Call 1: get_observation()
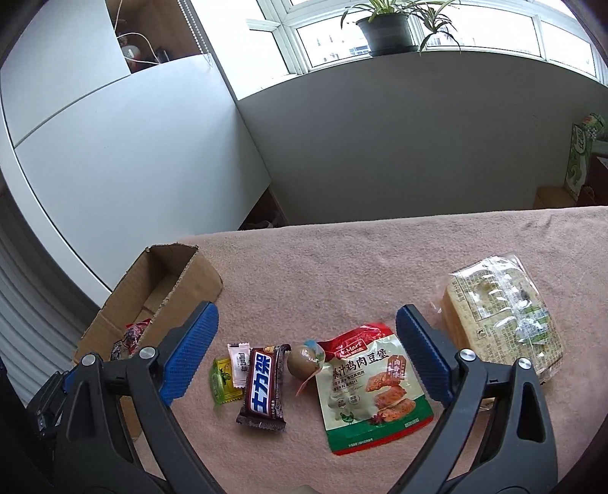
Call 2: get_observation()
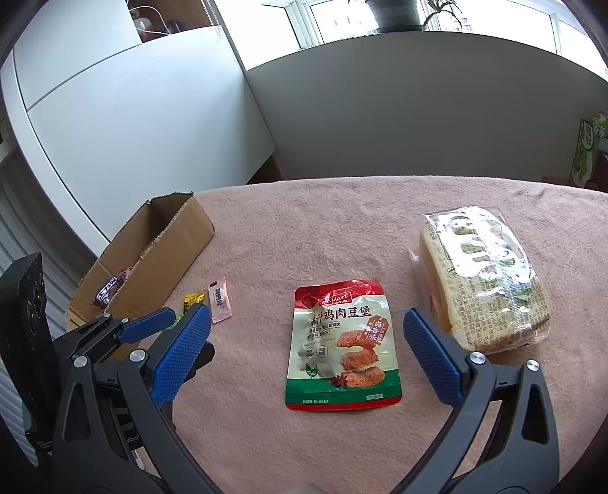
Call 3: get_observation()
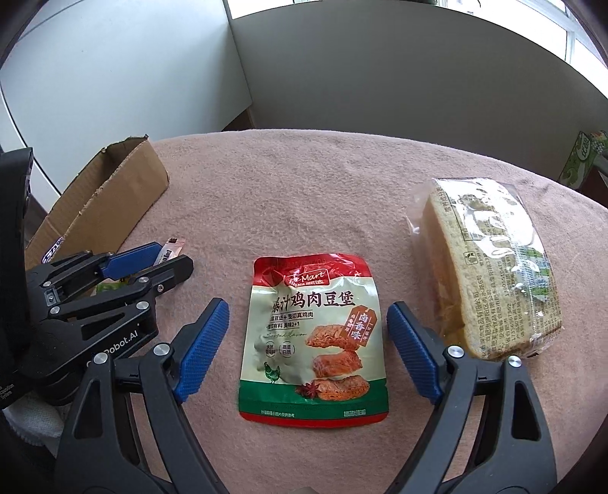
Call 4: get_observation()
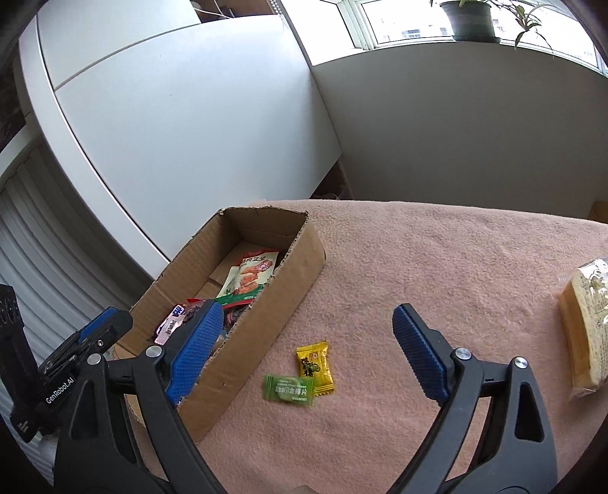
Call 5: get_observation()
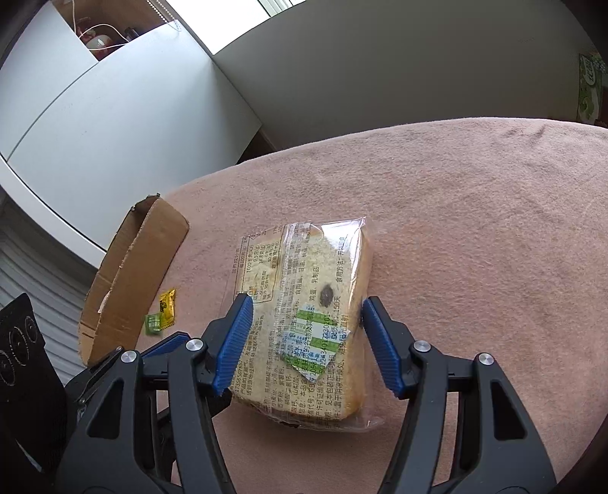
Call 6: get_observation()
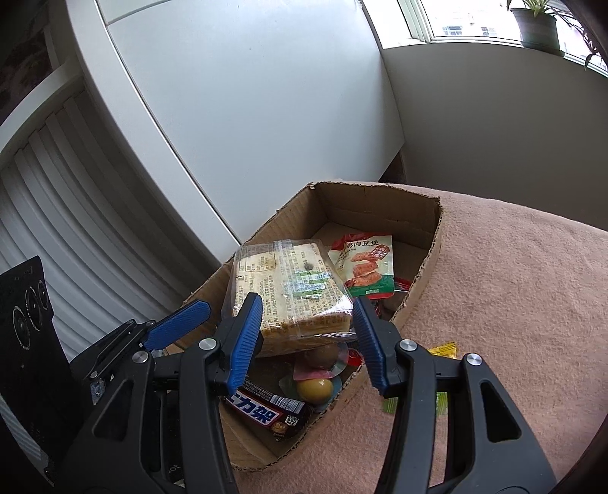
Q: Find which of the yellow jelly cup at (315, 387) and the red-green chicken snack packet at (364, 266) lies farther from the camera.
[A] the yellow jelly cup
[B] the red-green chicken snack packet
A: B
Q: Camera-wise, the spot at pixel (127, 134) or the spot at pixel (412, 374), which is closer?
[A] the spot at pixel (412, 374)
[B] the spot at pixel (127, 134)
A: A
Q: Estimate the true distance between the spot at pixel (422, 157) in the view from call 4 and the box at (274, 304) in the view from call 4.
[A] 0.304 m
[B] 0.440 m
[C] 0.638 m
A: C
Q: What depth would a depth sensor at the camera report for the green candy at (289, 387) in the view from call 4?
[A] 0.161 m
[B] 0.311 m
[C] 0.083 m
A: A
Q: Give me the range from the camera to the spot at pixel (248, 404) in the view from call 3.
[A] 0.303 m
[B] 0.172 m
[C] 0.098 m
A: C
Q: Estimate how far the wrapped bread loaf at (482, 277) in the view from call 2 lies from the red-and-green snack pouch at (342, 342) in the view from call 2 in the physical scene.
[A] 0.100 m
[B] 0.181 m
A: A
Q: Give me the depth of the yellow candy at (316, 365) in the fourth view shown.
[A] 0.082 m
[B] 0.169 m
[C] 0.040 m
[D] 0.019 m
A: B
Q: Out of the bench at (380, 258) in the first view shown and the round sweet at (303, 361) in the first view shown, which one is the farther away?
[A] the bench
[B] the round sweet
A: A
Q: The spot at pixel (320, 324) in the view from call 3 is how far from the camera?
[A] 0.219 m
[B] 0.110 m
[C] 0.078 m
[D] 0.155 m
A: B
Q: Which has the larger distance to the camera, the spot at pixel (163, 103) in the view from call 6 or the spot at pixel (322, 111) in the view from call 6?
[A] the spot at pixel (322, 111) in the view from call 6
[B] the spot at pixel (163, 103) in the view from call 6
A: A
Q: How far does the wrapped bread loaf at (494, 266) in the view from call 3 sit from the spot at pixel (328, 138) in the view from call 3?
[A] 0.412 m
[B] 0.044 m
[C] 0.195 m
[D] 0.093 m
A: C
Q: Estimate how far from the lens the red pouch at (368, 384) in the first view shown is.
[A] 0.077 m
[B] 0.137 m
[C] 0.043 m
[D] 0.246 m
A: B
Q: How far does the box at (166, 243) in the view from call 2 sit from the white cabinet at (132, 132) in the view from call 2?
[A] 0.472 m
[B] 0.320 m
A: B
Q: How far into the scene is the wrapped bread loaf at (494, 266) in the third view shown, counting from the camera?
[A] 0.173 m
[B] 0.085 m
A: B
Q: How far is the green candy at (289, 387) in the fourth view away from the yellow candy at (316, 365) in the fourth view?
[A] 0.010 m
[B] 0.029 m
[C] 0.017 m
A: B
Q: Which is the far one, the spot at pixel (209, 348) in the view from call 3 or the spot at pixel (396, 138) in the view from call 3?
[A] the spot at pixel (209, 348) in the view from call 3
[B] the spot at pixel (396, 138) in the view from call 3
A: B
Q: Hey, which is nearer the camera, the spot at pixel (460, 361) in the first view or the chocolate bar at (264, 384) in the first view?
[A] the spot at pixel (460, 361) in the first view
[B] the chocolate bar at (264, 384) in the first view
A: A
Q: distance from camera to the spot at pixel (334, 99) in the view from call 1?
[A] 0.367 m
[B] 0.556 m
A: B
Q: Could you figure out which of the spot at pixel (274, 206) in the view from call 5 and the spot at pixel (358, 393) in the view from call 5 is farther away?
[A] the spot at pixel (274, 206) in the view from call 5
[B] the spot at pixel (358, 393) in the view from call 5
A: A
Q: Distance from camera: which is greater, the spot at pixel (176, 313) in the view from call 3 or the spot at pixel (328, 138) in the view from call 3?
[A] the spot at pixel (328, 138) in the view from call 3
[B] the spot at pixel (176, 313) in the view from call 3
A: A
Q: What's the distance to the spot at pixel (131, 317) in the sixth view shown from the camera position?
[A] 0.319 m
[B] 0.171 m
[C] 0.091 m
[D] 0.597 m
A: A
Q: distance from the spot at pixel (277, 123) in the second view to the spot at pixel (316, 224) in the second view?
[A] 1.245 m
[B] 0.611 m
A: B
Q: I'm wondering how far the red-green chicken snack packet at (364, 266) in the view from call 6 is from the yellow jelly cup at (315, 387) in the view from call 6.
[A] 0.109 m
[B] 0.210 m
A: A
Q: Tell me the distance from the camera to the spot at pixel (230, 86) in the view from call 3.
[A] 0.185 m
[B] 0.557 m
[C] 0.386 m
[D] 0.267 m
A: B
